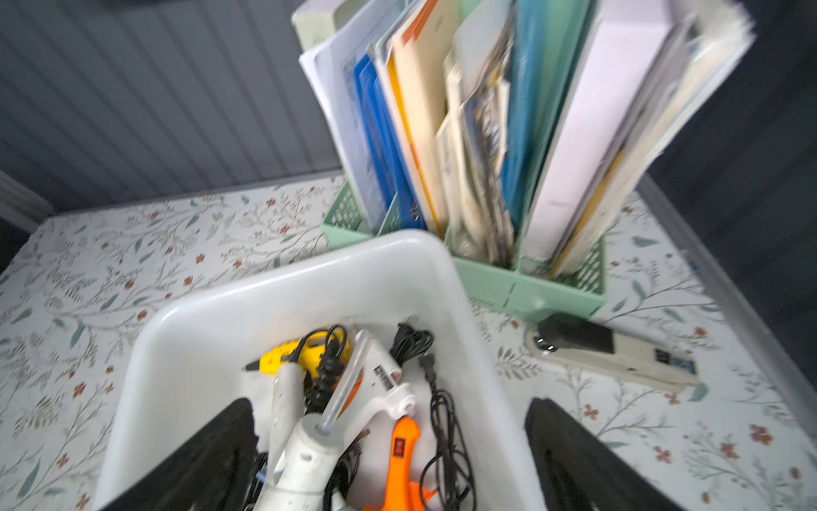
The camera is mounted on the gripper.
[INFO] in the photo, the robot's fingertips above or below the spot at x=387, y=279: below
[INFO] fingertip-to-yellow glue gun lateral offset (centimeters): left 15.5
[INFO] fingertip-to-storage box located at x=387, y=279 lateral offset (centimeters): left 1.2
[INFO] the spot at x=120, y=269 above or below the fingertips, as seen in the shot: above
